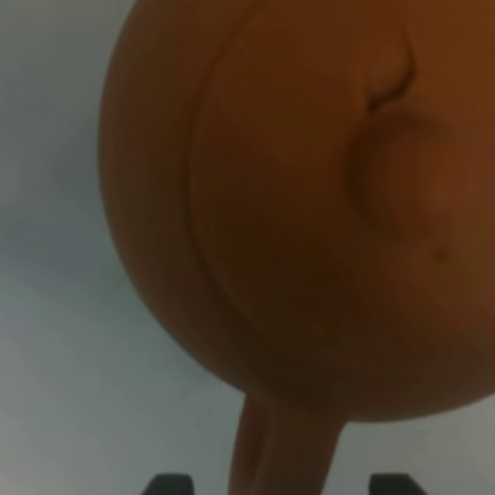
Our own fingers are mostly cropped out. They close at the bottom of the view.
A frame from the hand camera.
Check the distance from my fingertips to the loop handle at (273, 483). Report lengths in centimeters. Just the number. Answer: 0.7
